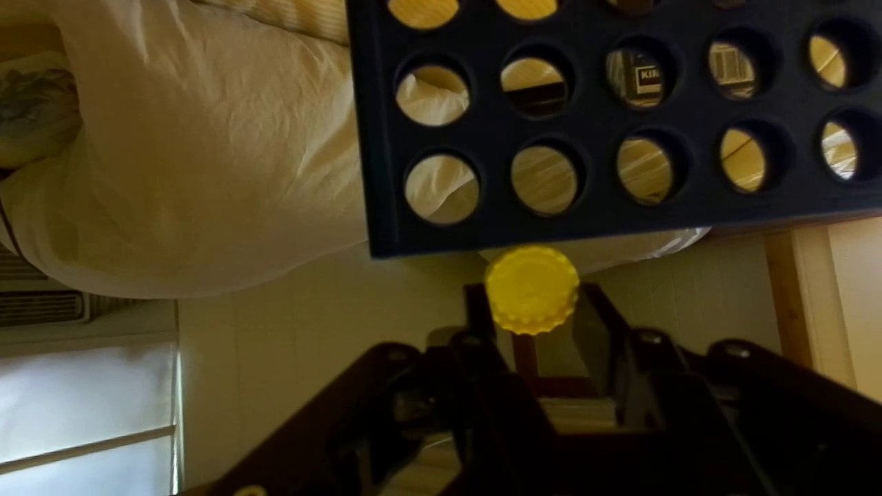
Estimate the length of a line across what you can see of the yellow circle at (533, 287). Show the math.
Actual size ≈ 2.8 cm
Edges: (522, 247), (545, 331)
Apparent size = √((545 − 522)² + (331 − 247)²) = 87 px
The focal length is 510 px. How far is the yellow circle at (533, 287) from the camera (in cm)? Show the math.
Distance from the camera = focal length × actual size ÷ apparent size = 510 × 2.8 ÷ 87 = 16.4 cm
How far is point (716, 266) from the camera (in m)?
1.867
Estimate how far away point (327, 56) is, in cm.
44.4
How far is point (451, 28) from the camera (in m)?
0.161
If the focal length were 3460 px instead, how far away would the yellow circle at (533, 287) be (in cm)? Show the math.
Distance from the camera = focal length × actual size ÷ apparent size = 3460 × 2.8 ÷ 87 = 111.4 cm
